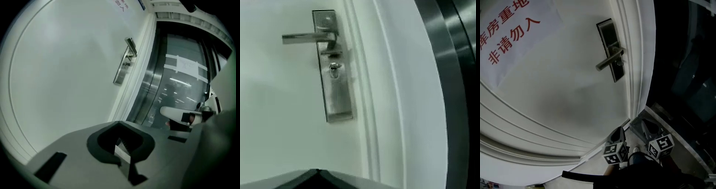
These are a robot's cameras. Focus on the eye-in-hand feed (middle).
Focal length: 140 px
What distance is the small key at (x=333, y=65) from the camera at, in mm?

366 millimeters

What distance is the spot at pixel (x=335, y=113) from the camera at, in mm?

350 millimeters

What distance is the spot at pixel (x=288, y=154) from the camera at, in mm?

299 millimeters

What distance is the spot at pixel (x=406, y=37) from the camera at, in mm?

422 millimeters

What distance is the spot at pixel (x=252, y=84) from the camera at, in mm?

295 millimeters

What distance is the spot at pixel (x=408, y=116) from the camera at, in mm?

375 millimeters

